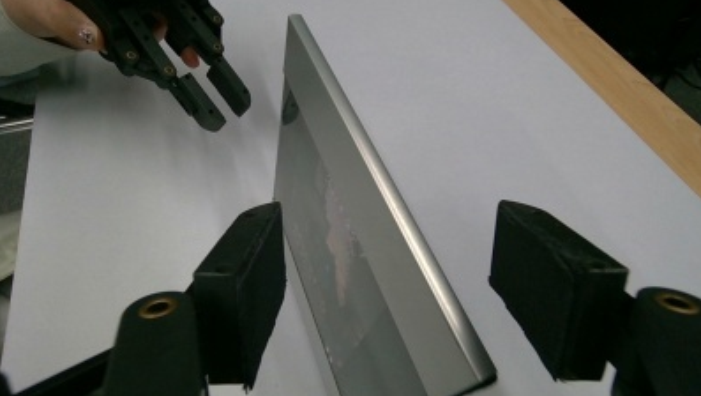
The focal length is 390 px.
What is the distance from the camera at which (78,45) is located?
25.7cm

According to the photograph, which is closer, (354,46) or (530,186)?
(530,186)

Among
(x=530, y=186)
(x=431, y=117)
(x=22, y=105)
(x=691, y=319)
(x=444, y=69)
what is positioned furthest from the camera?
(x=22, y=105)

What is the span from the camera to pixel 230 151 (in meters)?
0.32

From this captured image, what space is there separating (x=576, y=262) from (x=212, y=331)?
0.07 metres

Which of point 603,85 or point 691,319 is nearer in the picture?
point 691,319

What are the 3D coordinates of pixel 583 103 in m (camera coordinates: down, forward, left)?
(-0.090, 0.360, -0.222)

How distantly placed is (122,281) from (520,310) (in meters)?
0.26

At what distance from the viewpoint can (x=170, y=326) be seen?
0.06 meters

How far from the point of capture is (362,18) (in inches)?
16.56

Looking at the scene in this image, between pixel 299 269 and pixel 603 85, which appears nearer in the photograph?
pixel 299 269

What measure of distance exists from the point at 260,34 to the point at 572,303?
40.5cm

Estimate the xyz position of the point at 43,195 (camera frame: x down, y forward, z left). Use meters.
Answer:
(-0.002, 0.292, 0.233)

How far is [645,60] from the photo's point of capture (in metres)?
1.46

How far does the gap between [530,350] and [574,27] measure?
40.0cm

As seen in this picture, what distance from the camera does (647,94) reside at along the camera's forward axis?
398 mm

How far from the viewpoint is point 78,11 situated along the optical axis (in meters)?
0.25

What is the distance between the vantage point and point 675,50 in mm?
1417

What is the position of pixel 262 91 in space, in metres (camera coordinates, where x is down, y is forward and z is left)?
(-0.099, 0.356, 0.081)

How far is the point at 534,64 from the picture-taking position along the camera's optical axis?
15.29 inches

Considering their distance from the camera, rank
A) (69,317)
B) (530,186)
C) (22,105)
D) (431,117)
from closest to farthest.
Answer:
(69,317)
(530,186)
(431,117)
(22,105)

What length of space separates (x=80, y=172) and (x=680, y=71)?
207.7 centimetres

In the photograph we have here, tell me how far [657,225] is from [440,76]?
0.722 ft
